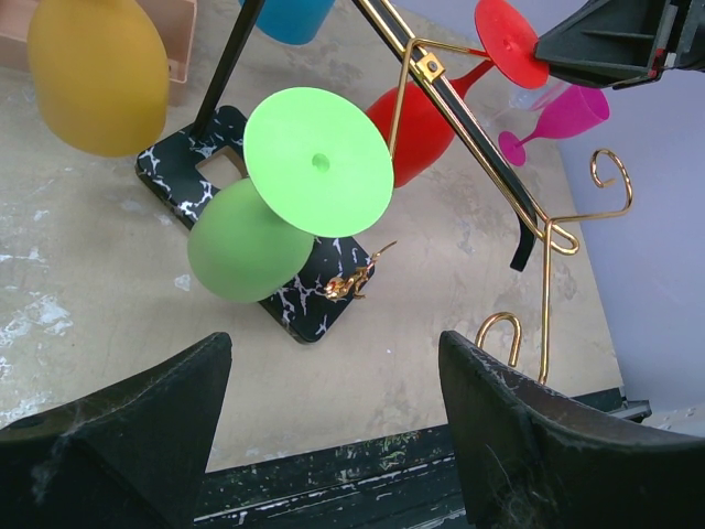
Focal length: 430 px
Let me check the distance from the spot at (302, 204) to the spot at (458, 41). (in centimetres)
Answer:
80.0 centimetres
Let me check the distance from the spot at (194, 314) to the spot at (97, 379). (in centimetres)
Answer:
9.9 centimetres
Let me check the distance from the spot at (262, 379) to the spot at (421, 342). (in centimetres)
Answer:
22.0 centimetres
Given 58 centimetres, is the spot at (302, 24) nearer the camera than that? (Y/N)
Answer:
Y
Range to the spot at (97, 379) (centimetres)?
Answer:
36.5 centimetres
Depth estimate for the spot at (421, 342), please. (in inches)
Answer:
22.2 inches
